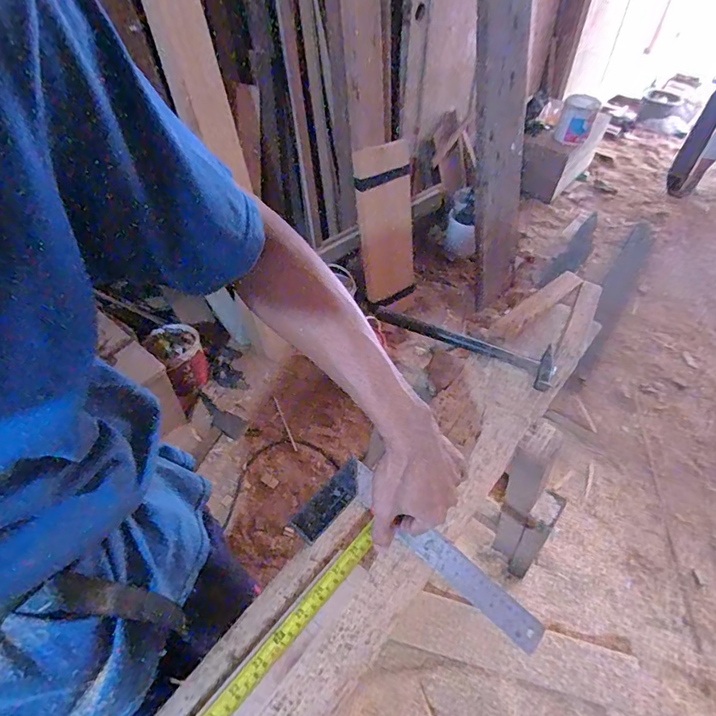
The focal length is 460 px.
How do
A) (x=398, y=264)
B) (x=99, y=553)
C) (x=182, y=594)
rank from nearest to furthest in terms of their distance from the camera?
(x=99, y=553), (x=182, y=594), (x=398, y=264)

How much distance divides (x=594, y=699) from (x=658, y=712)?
211mm

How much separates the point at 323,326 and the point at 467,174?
2.014 metres

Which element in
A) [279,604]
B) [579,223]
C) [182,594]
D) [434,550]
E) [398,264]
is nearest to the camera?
[182,594]

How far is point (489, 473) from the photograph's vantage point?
66.5cm

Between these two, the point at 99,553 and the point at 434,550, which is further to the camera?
the point at 434,550

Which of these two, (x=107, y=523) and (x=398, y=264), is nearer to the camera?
(x=107, y=523)

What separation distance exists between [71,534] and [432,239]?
2.257 m

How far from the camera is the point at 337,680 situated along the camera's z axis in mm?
495

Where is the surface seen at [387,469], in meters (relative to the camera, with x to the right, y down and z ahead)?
(0.027, 0.102, 0.425)

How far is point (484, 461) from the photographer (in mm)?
674

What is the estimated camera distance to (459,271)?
2302 millimetres

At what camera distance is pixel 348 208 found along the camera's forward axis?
1.746 m

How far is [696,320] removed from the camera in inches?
84.32

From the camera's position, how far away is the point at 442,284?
2225 mm

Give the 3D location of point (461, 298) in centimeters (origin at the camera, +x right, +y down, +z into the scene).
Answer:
(46.7, -27.0, 211.8)

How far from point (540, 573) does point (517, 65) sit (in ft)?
5.460

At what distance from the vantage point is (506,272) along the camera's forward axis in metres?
2.258

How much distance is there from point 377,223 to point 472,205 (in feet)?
2.141

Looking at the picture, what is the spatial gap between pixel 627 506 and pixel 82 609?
1614 mm

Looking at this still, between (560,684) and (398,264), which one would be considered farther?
(398,264)

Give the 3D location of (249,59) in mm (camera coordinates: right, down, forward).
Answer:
(-327, -898, 1389)

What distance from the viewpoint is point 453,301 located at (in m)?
2.092
